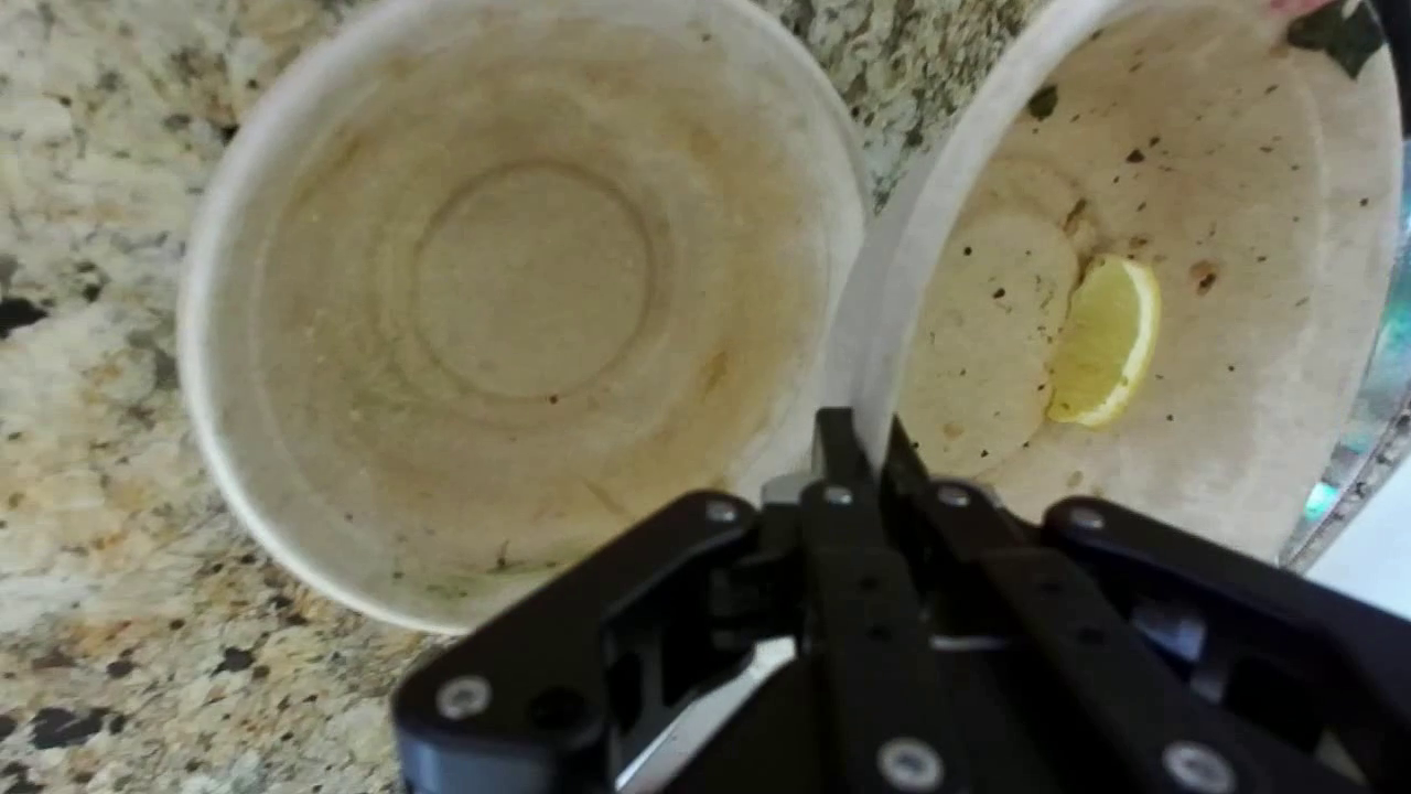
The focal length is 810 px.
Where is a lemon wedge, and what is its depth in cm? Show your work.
Pixel: (1099, 362)
Opposite edges: (1080, 423), (1132, 262)
Span in the image = √((1132 − 1080)² + (423 − 262)²) = 169 px
Actual span ≈ 5.1 cm
Distance = focal length × actual span / span in the image = 810 × 5.1 / 169 = 24.4 cm
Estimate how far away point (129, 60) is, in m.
0.201
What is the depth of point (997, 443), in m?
0.257
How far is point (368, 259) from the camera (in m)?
0.246
